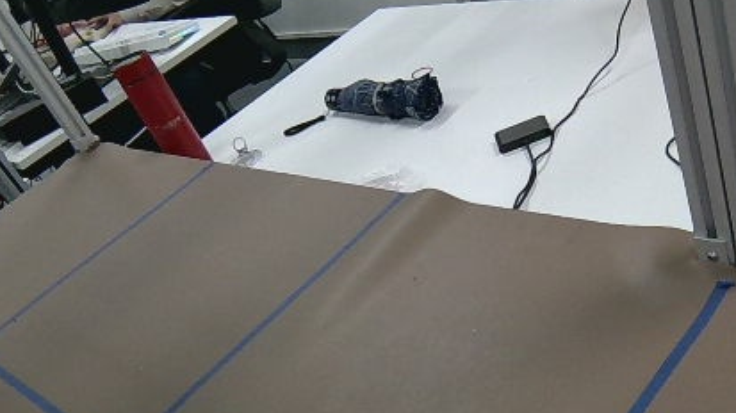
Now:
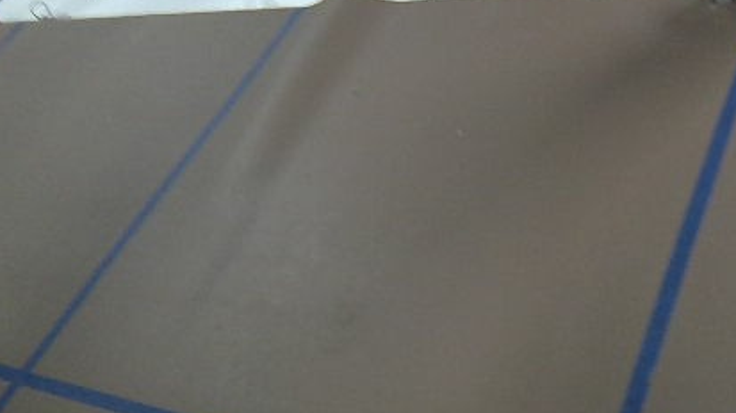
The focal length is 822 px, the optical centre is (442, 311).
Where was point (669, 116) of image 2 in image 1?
[626, 351]
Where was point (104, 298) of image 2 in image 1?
[191, 408]
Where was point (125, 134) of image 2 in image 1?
[249, 276]
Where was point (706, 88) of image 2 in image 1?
[664, 332]
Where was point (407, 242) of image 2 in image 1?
out of view
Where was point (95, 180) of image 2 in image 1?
[216, 310]
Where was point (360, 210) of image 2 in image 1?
[382, 379]
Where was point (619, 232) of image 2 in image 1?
out of view
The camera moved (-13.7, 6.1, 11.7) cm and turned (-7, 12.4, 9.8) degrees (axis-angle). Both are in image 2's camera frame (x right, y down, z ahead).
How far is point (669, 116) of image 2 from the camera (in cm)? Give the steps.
In image 1: (626, 351)
Lens distortion: small
Corrected for the turn = (626, 351) rotated by (7, -12.4, -9.8) degrees = (442, 235)
Disparity in x = 442 - 669 = -227 px
Pixels from centre = 442 - 442 = 0 px
Depth = (focal length * move right - pixels from centre * move ahead) / disparity = (822 * (-13.7) - 0 * 11.7) / (-227) = (-11261.4 - 0) / (-227) = -11261.4 / (-227) = 49.6 cm
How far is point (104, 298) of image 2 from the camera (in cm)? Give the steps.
In image 1: (191, 408)
Lens distortion: small
Corrected for the turn = (191, 408) rotated by (7, -12.4, -9.8) degrees = (-2, 372)
Disparity in x = -2 - 104 = -106 px
Pixels from centre = -2 - 442 = -444 px
Depth = (focal length * move right - pixels from centre * move ahead) / disparity = (822 * (-13.7) - (-444) * 11.7) / (-106) = (-11261.4 - (-5194.8)) / (-106) = -6066.6 / (-106) = 57.2 cm
